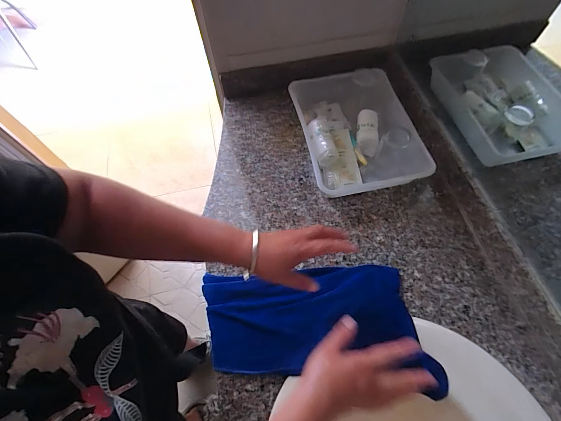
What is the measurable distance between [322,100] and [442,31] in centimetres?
36.1

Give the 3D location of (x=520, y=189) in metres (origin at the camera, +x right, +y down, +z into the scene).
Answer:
(0.495, -0.043, 0.612)

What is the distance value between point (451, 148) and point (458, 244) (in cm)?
19.1

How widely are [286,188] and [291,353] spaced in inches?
12.45

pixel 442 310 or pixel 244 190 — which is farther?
pixel 244 190

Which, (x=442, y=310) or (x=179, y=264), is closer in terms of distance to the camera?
(x=442, y=310)

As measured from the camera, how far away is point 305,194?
0.627 meters

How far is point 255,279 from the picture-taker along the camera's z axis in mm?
540

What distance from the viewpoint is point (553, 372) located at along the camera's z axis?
1.506 feet

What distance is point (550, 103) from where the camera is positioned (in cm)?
63.3

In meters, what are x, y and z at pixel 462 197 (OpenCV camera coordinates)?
(0.354, -0.025, 0.579)

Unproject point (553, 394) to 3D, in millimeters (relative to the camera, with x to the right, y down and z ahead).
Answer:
(410, 276, 446)

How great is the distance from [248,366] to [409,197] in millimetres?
443

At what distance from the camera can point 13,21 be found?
1.763m

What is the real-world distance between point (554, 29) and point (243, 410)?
8.006 ft

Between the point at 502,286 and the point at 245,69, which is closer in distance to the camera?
the point at 502,286

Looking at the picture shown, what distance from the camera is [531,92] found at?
654mm

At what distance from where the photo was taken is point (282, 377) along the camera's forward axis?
47.5cm

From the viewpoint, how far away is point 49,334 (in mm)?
222

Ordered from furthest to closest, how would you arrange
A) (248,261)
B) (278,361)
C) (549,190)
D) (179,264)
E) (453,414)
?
(179,264) → (549,190) → (453,414) → (278,361) → (248,261)

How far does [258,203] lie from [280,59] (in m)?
0.359

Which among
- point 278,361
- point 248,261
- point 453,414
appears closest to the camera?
point 248,261

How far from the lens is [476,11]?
72.7 cm
